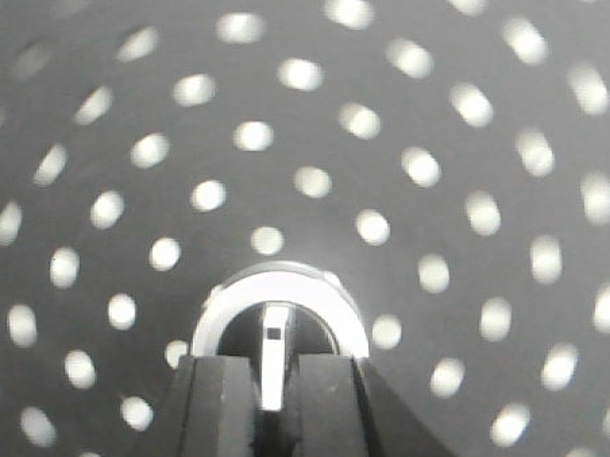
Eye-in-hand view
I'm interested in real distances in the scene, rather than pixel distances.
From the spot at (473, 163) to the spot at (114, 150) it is 0.079 meters.
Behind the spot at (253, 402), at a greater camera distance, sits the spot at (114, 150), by 0.049 meters.
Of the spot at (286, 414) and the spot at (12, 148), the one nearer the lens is the spot at (286, 414).
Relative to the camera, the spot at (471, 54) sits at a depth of 0.144 meters.
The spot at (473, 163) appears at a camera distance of 0.147 meters.
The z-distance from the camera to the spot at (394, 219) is 0.149 meters.
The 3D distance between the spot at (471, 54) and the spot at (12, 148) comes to 0.102 meters.
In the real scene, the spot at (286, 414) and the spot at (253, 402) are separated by 0.005 meters, point to point.
